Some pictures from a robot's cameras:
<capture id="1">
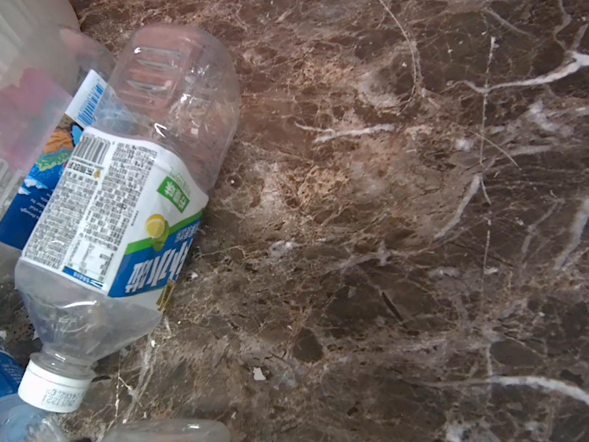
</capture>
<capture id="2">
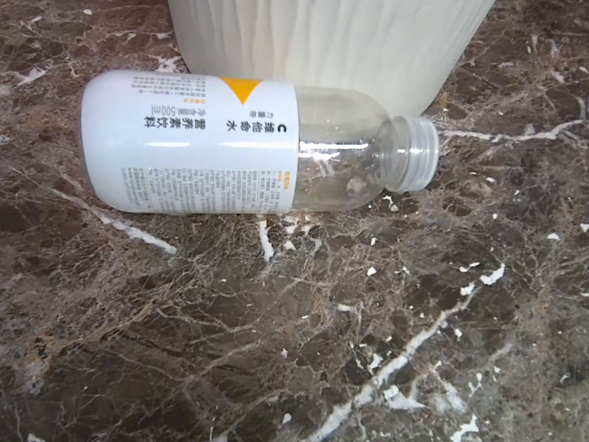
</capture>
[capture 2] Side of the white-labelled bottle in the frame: left.
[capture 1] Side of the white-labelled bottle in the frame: left.
